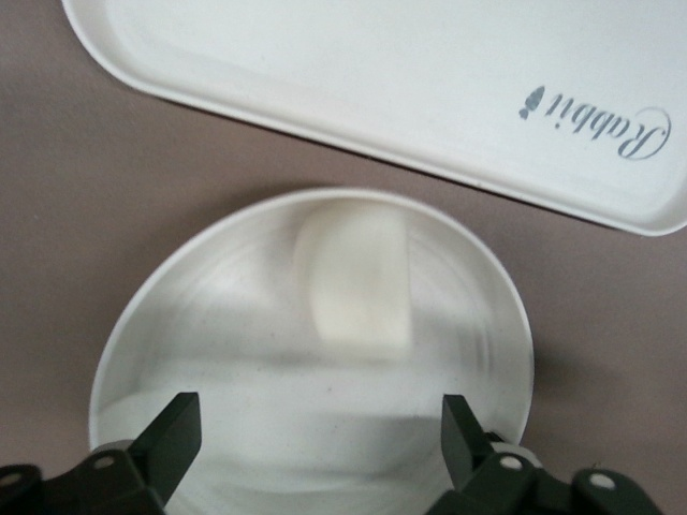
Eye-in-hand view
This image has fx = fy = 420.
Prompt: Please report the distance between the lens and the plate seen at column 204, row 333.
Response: The depth of the plate seen at column 204, row 333 is 182 millimetres.

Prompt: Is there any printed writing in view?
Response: Yes, a printed word.

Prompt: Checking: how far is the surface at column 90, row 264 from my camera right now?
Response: The surface at column 90, row 264 is at a depth of 170 millimetres.

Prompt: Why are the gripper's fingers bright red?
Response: They aren't red; they're black.

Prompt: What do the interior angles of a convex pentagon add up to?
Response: They add up to 540 degrees.

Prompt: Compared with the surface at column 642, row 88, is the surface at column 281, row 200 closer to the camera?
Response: Yes

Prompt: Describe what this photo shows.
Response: A round white dish with a blurry, pale, blocky shape in it sits on a brownish surface. Part of a white tray with upside-down lettering is above it, and two dark gripper fingers reach in from the bottom.

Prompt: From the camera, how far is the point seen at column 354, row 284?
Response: The image puts the point seen at column 354, row 284 at a depth of 179 millimetres.

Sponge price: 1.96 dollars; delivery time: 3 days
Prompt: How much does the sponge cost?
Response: 1.96 dollars

